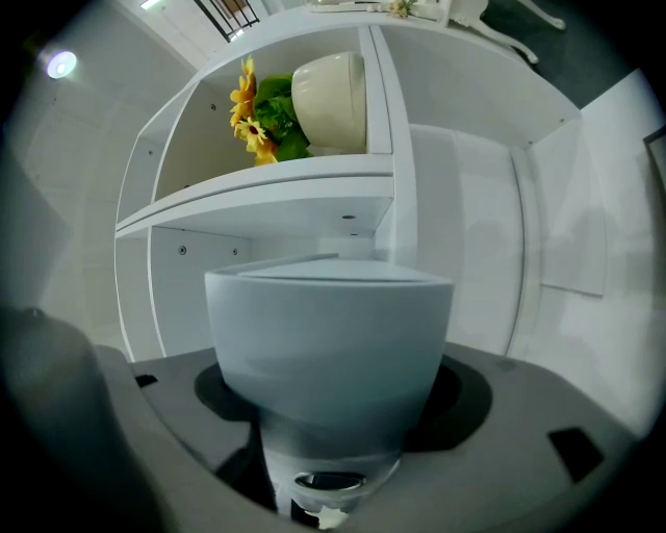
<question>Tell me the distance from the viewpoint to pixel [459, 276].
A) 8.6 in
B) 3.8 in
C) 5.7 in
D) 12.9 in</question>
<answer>D</answer>
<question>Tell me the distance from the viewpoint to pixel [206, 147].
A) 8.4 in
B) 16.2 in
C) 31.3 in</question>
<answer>A</answer>
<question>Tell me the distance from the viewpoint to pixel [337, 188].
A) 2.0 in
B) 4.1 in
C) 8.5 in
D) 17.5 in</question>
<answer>B</answer>
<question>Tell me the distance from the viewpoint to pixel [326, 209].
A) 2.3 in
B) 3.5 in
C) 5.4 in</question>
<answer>C</answer>
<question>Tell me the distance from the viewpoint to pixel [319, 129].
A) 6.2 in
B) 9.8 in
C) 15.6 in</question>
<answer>A</answer>
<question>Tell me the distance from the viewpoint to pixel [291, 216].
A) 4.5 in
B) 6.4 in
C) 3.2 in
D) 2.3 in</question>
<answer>B</answer>
